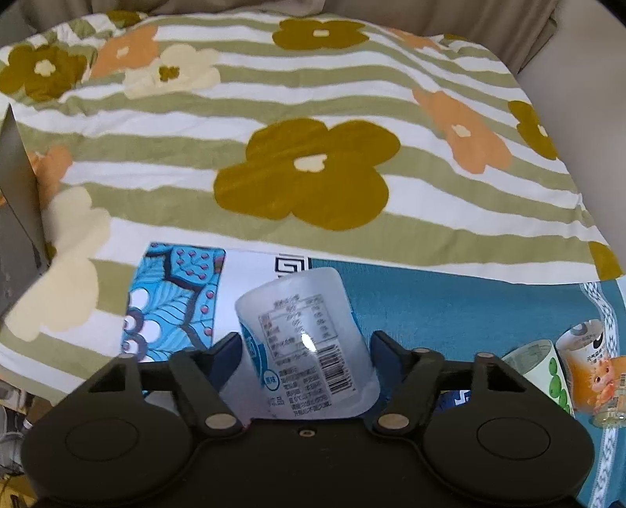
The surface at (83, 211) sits 0.375 m from the camera.
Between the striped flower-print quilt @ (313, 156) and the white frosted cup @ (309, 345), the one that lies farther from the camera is the striped flower-print quilt.
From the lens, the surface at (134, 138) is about 0.449 m away.
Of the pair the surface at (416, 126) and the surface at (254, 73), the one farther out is the surface at (254, 73).
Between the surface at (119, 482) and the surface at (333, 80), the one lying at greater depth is the surface at (333, 80).
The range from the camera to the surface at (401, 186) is 0.430 m.
